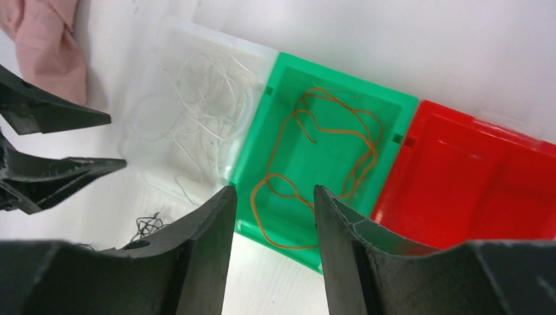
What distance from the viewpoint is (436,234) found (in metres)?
0.285

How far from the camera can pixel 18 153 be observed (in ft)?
0.617

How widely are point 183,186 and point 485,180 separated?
0.326 metres

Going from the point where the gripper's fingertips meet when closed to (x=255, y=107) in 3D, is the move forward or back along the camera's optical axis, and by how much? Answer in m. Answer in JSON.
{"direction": "forward", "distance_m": 0.095}

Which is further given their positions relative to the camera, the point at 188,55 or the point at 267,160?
the point at 188,55

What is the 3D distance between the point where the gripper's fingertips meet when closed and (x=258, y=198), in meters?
0.169

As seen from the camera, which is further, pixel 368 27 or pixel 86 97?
pixel 86 97

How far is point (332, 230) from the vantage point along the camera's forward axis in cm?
9.7

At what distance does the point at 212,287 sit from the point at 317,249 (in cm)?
20.0

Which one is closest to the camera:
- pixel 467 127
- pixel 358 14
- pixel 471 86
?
pixel 467 127

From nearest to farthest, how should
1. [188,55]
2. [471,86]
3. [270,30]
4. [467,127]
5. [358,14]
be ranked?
[467,127]
[471,86]
[358,14]
[270,30]
[188,55]

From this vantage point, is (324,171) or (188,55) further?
(188,55)

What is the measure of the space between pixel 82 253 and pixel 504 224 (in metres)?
0.339

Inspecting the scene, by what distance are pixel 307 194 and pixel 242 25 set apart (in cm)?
21.0

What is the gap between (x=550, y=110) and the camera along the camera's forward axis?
26.4 centimetres

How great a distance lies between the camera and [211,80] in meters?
0.337

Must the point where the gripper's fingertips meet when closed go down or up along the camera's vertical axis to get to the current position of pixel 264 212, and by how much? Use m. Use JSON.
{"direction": "down", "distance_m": 0.044}

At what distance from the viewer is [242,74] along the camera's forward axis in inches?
12.92

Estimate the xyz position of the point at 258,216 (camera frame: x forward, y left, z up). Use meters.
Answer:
(0.301, 0.019, -0.062)

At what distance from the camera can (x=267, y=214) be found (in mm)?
315

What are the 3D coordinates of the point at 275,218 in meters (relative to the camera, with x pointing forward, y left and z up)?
(0.314, 0.001, -0.067)

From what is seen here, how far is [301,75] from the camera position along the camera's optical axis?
0.801 feet

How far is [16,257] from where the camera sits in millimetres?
33

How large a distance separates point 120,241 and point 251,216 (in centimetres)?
20.0

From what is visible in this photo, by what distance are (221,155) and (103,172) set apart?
0.396 ft

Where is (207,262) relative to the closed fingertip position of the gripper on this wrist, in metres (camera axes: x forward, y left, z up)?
(-0.064, 0.019, -0.015)

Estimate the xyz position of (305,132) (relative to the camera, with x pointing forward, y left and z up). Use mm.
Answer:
(311, -31, 28)
